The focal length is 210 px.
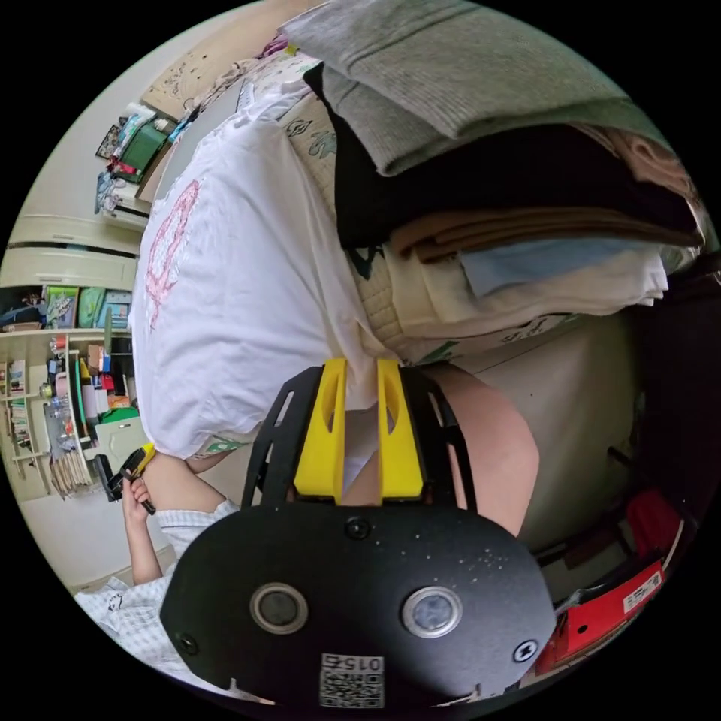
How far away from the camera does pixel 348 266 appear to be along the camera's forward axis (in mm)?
176

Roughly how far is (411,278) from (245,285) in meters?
0.19

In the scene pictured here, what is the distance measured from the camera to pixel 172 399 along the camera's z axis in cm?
30.9

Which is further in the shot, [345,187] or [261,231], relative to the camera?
[261,231]

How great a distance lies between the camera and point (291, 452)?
0.07 metres

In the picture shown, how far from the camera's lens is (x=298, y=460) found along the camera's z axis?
0.221ft

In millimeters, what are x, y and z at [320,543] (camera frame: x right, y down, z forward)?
(-9, 44, 40)

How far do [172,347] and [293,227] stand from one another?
304 millimetres

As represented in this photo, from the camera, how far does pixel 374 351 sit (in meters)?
0.21

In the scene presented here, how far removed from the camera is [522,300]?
0.15 m

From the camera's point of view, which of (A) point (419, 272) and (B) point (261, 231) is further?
(B) point (261, 231)

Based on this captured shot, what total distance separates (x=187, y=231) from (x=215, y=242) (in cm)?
13.9

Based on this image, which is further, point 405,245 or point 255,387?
point 255,387

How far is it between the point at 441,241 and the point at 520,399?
0.82 metres

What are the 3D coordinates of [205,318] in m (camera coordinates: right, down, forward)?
(-0.216, -0.065, 0.249)

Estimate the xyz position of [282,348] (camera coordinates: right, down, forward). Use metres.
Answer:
(-0.084, -0.017, 0.223)

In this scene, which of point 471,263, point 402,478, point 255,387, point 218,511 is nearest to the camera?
point 402,478

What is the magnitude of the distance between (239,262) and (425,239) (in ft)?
0.73

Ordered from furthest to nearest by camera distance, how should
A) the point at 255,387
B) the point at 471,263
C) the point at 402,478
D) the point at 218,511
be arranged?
1. the point at 218,511
2. the point at 255,387
3. the point at 471,263
4. the point at 402,478

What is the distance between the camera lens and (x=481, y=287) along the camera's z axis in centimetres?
13.5

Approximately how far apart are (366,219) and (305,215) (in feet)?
0.28

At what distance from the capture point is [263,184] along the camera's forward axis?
20.7 centimetres

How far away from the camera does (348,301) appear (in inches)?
7.15
